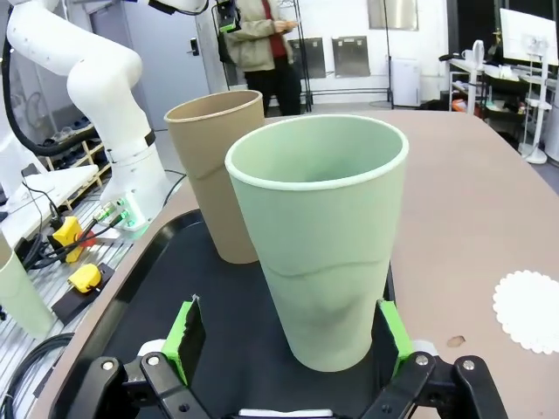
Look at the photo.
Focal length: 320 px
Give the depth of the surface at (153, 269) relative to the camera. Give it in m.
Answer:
0.334 m
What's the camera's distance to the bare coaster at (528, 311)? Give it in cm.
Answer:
21.0 cm
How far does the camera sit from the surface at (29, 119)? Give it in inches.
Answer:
90.9 in
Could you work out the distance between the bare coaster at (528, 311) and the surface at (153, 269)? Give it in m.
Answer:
0.385 m
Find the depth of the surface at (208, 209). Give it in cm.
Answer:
28.2 cm
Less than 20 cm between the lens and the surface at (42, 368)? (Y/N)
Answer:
N
